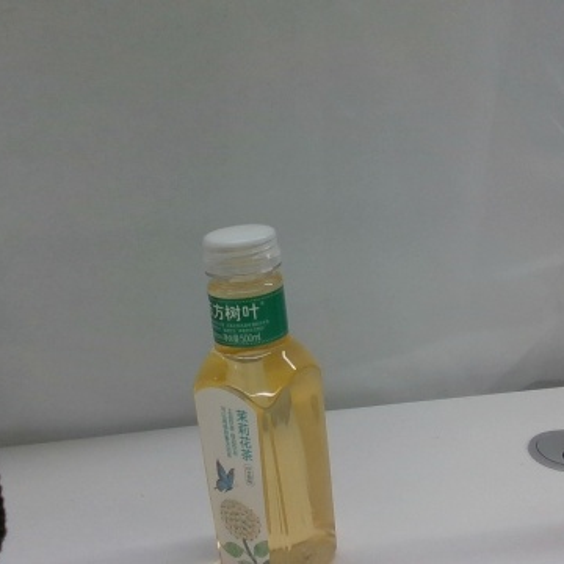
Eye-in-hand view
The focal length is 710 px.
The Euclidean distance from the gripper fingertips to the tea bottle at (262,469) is 25.3 cm.
